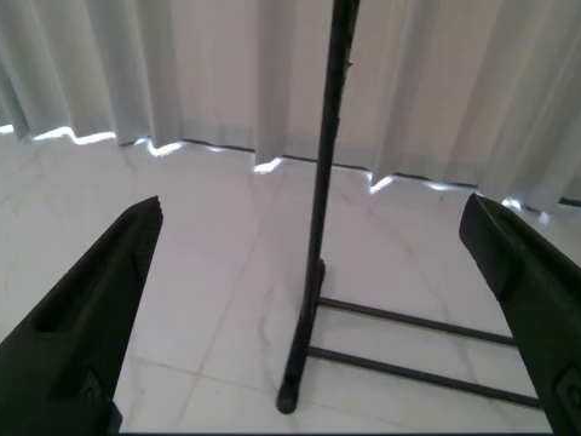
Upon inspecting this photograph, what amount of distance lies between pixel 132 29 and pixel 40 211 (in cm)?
63.5

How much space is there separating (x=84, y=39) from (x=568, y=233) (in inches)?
66.84

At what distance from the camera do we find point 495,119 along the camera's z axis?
4.074ft

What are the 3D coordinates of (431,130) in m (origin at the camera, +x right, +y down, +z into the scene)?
(0.464, -0.288, 1.300)

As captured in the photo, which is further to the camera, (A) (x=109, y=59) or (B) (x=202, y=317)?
(A) (x=109, y=59)

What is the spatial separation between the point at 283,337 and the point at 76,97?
1.178 m

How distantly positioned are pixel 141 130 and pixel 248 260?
2.456 ft

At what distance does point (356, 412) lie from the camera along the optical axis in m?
0.783

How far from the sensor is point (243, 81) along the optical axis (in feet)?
4.315

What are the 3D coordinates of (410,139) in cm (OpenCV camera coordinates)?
(40.7, -26.3, 133.5)

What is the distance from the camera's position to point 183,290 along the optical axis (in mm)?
988

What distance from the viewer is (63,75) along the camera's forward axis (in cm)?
136.2

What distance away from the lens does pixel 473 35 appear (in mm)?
1107

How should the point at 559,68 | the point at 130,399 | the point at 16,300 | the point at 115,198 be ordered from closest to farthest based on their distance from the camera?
1. the point at 130,399
2. the point at 16,300
3. the point at 559,68
4. the point at 115,198

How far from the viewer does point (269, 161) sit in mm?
1441

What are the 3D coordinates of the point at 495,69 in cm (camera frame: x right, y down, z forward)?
(59.6, -43.1, 114.9)

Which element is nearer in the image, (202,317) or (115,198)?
(202,317)

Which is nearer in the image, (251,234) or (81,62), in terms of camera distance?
(251,234)

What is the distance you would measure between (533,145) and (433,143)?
28.6 cm

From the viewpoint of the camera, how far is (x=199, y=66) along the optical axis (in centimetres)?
132.0

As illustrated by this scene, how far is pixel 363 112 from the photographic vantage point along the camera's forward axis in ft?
4.257

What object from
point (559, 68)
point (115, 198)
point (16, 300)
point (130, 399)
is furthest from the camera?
point (115, 198)

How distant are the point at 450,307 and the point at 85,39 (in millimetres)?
1394
